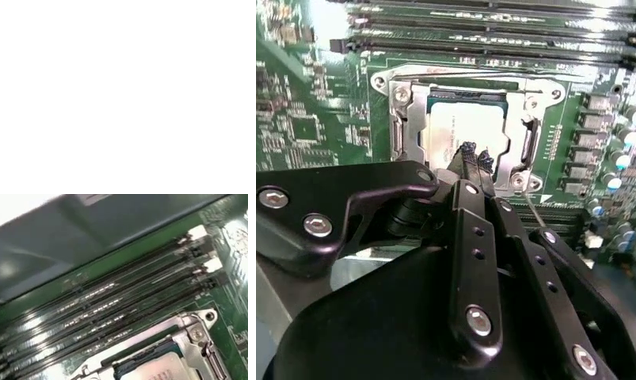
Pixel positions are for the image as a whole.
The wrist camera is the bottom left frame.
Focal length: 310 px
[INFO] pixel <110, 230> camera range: 13.8 centimeters
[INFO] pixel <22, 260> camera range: 12.3 centimeters
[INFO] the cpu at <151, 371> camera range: 18.4 centimeters
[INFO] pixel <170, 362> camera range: 18.3 centimeters
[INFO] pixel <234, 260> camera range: 18.8 centimeters
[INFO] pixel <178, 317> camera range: 18.8 centimeters
